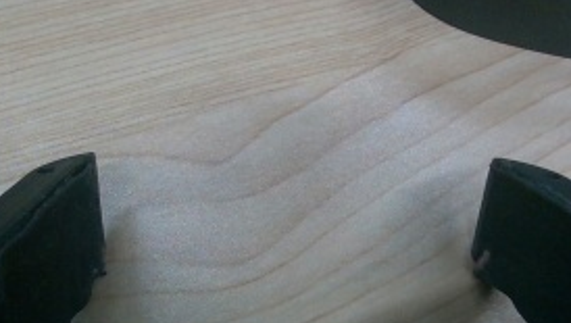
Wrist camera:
- If I'm looking through this camera, how far away is the spot at column 509, row 255? (Unit: mm) A rough figure will do.
- It's roughly 97 mm from the lens.
- The spot at column 182, row 196 is how far from the camera? (Unit: mm) A rough figure will do.
- It's roughly 134 mm from the lens.
- How far does the camera sit from the spot at column 313, row 174? (Unit: mm) A rough figure will do.
- Looks like 141 mm.
- Could you estimate how far the spot at column 319, row 282 is from the camera? (Unit: mm) A rough figure will do.
- The camera is 128 mm from the spot at column 319, row 282.
- Compute the depth of the spot at column 315, row 165 in camera coordinates. (Unit: mm) A rough figure will do.
- It's roughly 143 mm from the lens.
- Let me check the distance from the spot at column 315, row 165 to the spot at column 182, row 196. (Unit: mm) A rough figure will do.
- About 42 mm, straight-line.
- From the camera, how far is the spot at column 161, row 201? (Unit: mm) A rough figure will do.
- About 132 mm from the camera.
